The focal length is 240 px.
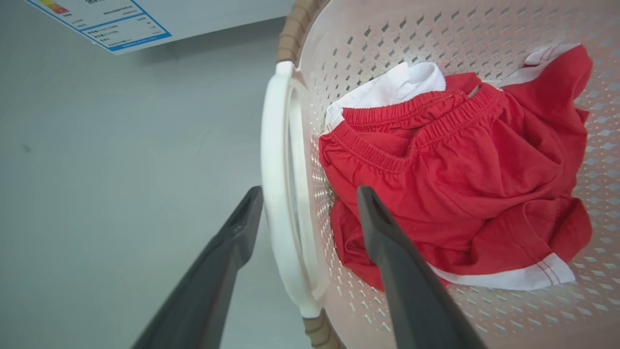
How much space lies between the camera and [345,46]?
0.520 feet

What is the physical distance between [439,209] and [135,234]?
31.9cm

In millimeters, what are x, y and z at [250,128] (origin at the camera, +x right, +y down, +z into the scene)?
(-70, -68, 279)

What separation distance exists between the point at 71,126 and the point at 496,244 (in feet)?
1.52

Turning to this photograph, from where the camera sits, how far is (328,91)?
178 millimetres

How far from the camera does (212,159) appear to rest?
0.915 feet

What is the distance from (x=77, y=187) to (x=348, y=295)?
328 millimetres

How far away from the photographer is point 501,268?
180 millimetres

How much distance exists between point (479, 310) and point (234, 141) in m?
0.28

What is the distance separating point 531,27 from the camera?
165 millimetres

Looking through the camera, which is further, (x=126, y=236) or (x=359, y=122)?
(x=126, y=236)

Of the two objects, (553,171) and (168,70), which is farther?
(168,70)

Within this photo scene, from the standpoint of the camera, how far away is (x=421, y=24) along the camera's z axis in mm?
163

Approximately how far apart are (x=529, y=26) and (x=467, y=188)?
129mm

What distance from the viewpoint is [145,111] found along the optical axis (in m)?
0.28

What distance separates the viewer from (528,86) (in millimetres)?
201

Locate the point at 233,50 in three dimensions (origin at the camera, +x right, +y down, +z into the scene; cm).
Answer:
(-9.0, -16.2, 27.8)

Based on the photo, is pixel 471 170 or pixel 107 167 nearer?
pixel 471 170

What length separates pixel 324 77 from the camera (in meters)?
0.17

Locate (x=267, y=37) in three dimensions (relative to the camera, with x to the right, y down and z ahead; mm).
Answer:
(-49, -176, 275)

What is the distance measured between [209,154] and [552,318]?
0.34 metres
